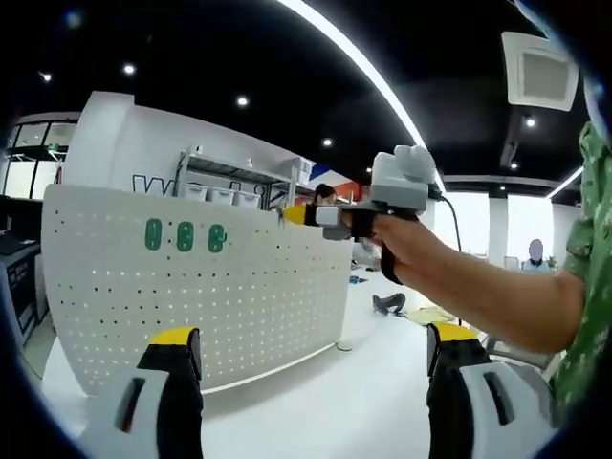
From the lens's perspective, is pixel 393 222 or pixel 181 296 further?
pixel 181 296

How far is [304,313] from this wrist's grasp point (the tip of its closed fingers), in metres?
0.362

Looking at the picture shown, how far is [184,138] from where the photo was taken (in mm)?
2124

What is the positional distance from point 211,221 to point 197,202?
1.53 inches

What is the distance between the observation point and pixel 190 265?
0.270 meters

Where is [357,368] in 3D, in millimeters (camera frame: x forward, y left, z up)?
(434, -120, -350)

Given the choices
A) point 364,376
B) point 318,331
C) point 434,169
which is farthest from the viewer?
point 318,331

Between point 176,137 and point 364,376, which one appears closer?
point 364,376

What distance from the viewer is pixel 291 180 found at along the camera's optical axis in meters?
2.755

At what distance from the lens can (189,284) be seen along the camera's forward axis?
0.883 feet

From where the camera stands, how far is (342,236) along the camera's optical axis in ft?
0.781

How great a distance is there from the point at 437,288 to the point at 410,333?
616 millimetres

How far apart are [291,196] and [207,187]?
114.2cm

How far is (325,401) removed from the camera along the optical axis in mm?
310

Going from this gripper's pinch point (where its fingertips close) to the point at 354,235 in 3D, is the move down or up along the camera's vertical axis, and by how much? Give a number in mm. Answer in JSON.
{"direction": "up", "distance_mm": 49}

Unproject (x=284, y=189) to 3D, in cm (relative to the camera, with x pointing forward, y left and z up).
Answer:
(340.8, 45.8, 76.4)

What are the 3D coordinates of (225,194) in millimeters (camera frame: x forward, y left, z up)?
(2121, 973, 449)

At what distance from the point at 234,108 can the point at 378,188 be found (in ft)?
10.369

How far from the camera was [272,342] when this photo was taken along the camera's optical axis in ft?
1.286

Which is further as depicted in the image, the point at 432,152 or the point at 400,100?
the point at 432,152

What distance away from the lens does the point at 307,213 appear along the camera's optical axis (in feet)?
0.811

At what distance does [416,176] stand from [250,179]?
291.2 cm

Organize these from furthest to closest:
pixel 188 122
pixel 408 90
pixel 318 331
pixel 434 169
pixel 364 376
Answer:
pixel 188 122, pixel 408 90, pixel 318 331, pixel 364 376, pixel 434 169

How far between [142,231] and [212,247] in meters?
0.118

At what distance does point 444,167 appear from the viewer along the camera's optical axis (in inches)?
152.34

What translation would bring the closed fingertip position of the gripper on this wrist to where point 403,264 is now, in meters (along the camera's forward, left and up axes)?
(0.075, -0.101, 0.018)

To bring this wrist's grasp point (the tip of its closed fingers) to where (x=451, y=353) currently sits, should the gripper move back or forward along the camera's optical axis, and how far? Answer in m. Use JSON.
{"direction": "back", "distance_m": 0.060}
